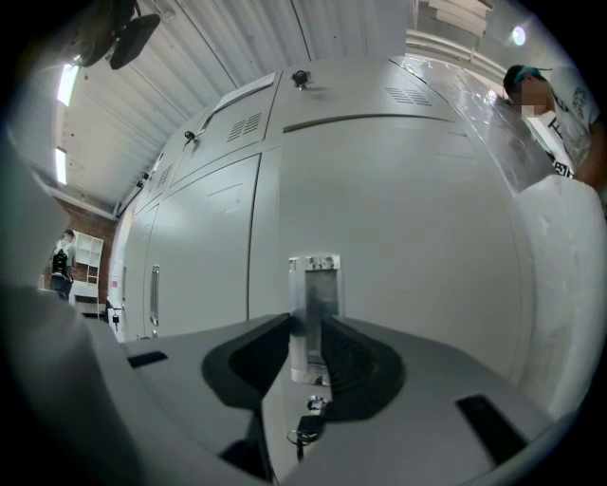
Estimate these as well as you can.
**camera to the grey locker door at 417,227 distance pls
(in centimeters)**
10.2 cm

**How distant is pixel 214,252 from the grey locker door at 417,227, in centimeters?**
20.6 cm

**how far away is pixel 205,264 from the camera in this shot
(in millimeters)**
150 mm

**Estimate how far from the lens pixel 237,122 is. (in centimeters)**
22.7 cm

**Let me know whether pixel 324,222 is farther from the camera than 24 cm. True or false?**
False

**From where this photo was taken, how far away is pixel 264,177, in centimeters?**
15.8 cm

